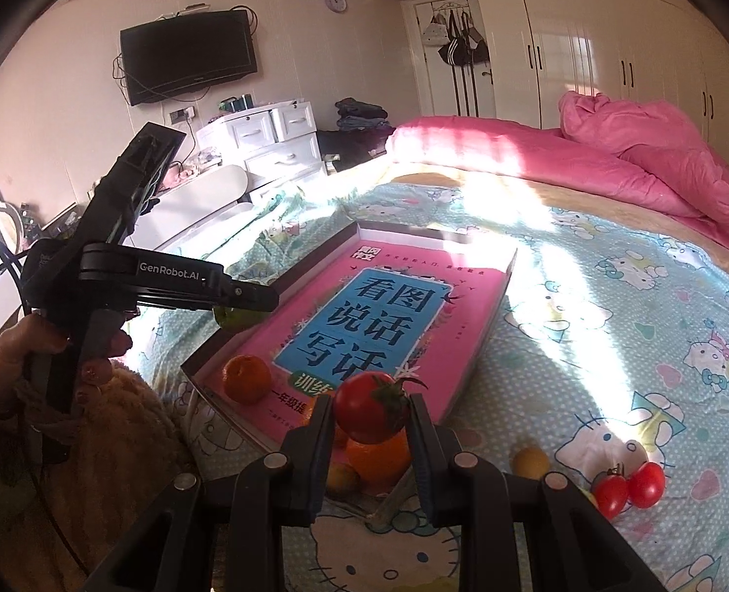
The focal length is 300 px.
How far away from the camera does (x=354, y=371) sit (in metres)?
0.243

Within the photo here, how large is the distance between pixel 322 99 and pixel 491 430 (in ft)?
7.667

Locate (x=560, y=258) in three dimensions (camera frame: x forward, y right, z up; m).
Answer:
(0.338, 0.257, 0.055)

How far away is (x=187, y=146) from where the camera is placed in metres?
1.192

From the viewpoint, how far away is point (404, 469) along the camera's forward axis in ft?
0.481

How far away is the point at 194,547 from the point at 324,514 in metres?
0.144

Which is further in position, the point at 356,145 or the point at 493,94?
the point at 493,94

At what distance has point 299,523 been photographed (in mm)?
59

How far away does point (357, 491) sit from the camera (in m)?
0.152

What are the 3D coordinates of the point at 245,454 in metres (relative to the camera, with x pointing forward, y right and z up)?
(0.205, -0.097, -0.125)

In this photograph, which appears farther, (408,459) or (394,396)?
(408,459)

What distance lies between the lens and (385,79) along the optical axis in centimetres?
236.4

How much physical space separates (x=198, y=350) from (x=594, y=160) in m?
0.888

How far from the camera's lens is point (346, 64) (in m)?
1.942

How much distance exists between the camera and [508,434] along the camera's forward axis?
0.178 meters

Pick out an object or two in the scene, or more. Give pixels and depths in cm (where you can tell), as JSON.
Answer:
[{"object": "orange", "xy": [246, 380], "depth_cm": 21.7}, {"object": "yellowish fruit", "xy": [531, 462], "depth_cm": 14.5}, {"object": "red tomato", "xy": [371, 407], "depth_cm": 9.9}, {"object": "green apple", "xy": [233, 316], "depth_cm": 20.6}, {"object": "pink quilt", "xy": [645, 153]}]

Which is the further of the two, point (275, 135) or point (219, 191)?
point (275, 135)

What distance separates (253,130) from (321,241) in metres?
1.195
